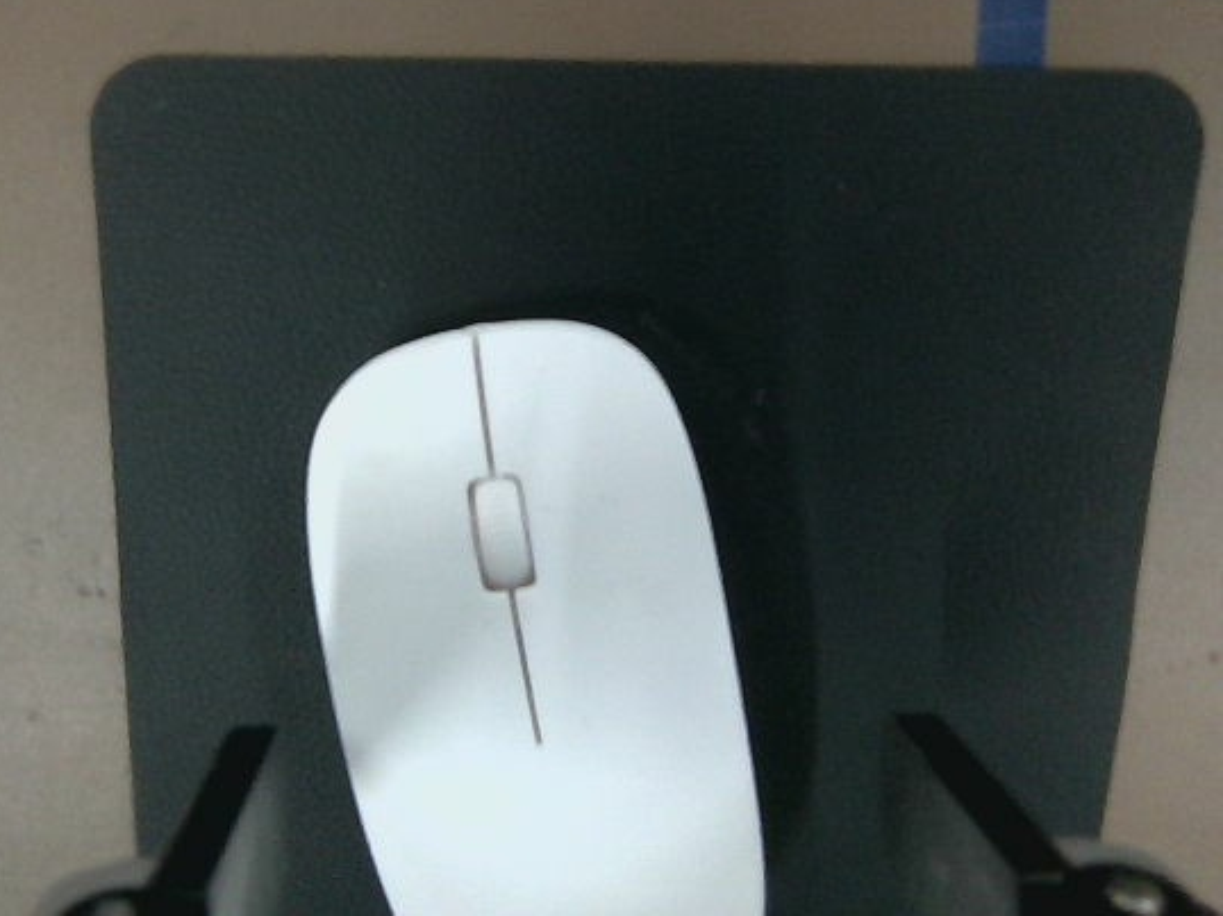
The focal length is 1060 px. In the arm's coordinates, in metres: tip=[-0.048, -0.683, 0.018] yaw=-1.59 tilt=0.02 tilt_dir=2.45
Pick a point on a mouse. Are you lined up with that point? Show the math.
Mouse: at (523, 610)
Going straight down, the gripper lands at: (577, 751)
Error right in the picture ≈ -0.007 m
Error up in the picture ≈ 0.026 m
Picture right, in the arm's axes = (cos(yaw), sin(yaw)) = (cos(-1.59), sin(-1.59)) = (-0.019, -1.000)
Picture up, in the arm's axes = (-sin(yaw), cos(yaw)) = (1.000, -0.019)
Move = error right * picture right + error up * picture up = -0.007 * (-0.019, -1.000) + 0.026 * (1.000, -0.019) = (0.026, 0.007) m
Goal = tip + move = (-0.048, -0.683) + (0.026, 0.007) = (-0.022, -0.676) m
Distance to move = sqrt(0.026^2 + 0.007^2) = 0.027 m
Lined up (within 0.02 m)? 0.027 >= 0.02, so no
